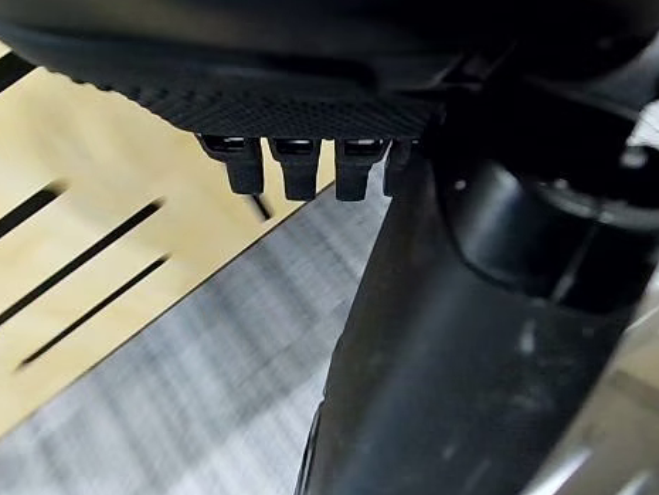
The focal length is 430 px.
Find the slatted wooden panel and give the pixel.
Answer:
(12, 268)

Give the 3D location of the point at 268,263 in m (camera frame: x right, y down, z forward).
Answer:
(-0.097, 0.025, 0.681)

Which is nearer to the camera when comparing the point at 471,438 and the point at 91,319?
the point at 471,438

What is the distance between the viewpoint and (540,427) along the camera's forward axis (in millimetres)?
64

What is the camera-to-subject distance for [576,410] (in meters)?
0.062

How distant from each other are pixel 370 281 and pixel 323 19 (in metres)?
0.039

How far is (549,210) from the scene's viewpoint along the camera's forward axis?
4.7cm

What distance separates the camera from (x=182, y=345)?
2.169 ft

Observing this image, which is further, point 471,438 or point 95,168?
point 95,168

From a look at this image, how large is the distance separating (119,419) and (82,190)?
0.442m

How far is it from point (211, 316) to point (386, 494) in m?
0.620

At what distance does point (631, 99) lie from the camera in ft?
0.177

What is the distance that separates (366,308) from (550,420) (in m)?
0.031

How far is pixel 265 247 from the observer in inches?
27.14

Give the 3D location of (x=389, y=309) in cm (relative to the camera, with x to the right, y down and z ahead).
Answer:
(0.9, 0.9, 6.3)

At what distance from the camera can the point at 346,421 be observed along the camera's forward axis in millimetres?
77

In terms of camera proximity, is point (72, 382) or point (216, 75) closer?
point (216, 75)

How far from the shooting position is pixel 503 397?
0.202 ft
